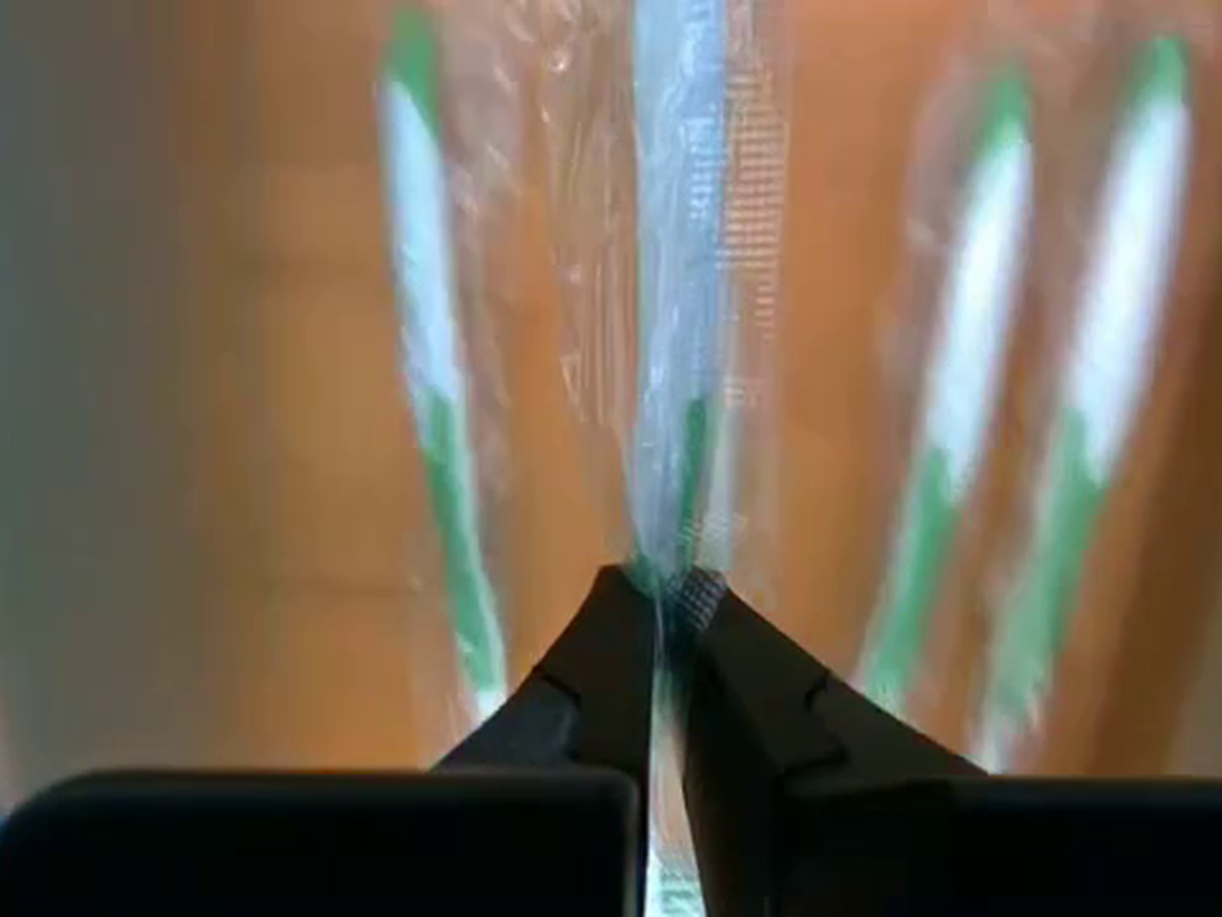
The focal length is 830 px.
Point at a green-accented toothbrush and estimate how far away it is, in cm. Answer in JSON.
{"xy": [1136, 230], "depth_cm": 13.7}
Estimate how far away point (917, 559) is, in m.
0.153
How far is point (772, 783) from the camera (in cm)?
6.1
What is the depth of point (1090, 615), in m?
0.155
